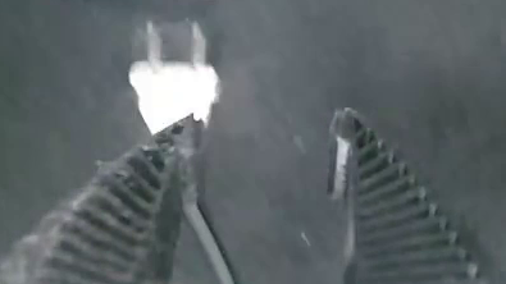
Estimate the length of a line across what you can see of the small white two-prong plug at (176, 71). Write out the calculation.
Real span ≈ 2.5 cm
Edge pixels: (129, 82), (210, 65)
Span in pixels = √((210 - 129)² + (82 - 65)²) = 83 px
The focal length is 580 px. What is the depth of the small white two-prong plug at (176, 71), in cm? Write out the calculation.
Distance from the camera = focal length · real span / span in pixels = 580 · 2.5 / 83 = 17.5 cm
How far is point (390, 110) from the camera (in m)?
0.18
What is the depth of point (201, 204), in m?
0.19
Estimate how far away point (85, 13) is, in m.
0.17
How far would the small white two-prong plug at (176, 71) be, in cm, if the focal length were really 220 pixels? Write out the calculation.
Distance from the camera = focal length · real span / span in pixels = 220 · 2.5 / 83 = 6.6 cm
